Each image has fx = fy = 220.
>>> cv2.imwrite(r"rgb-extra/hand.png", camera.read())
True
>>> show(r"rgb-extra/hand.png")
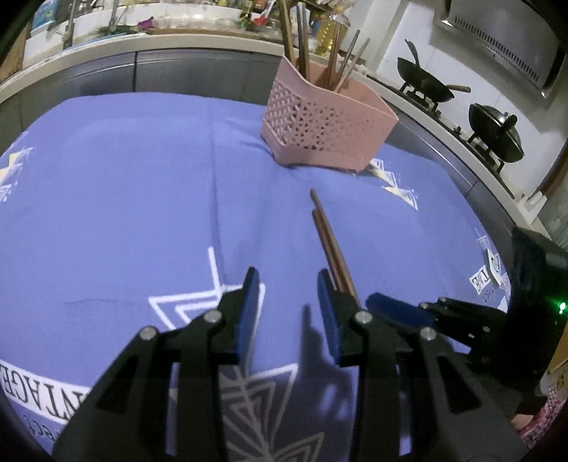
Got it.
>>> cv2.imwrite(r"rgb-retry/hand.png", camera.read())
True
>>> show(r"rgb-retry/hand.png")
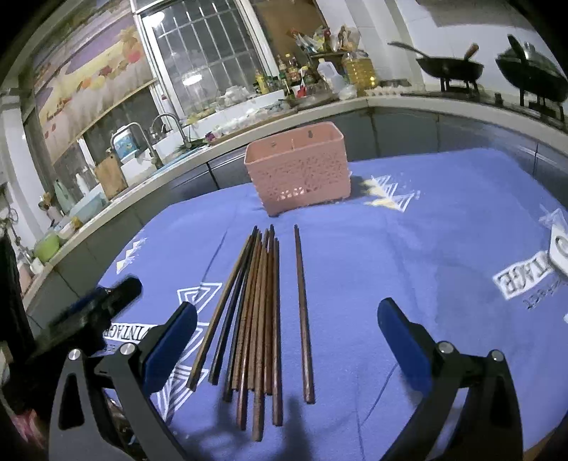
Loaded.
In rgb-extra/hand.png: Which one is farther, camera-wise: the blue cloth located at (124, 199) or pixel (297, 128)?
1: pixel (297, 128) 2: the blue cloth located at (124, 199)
1
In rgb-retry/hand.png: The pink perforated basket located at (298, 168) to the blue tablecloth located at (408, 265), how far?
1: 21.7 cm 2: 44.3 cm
1
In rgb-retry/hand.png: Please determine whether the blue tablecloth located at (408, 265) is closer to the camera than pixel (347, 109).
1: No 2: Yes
2
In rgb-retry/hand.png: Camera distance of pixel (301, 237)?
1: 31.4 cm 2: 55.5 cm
1
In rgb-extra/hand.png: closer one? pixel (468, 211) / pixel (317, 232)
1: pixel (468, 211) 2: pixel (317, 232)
2
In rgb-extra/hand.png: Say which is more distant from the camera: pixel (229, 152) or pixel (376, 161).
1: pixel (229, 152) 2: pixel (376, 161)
2
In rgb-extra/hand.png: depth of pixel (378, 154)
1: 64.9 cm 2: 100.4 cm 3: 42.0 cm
3
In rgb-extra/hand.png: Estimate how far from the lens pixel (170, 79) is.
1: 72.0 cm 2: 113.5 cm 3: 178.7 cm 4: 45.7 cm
4
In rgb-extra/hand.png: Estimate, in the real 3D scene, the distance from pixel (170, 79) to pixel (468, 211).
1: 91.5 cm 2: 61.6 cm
1
